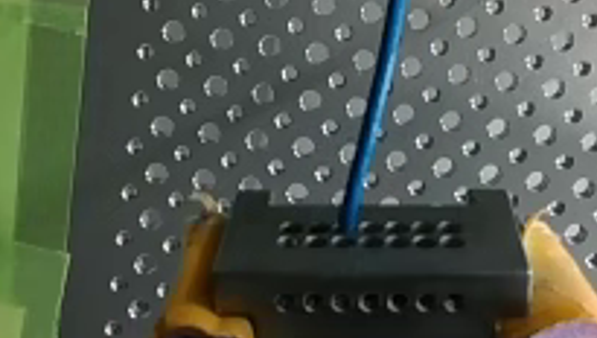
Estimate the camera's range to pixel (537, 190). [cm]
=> 36.8 cm
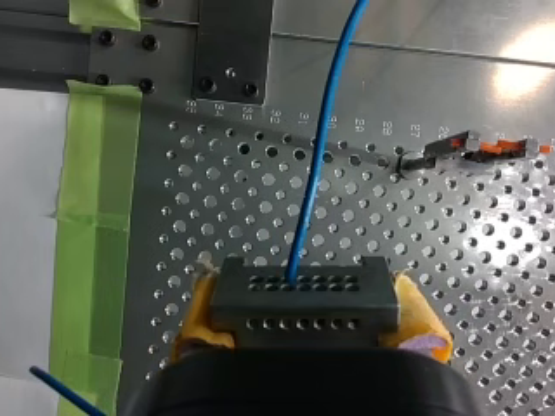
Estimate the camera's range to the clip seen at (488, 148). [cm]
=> 21.3 cm
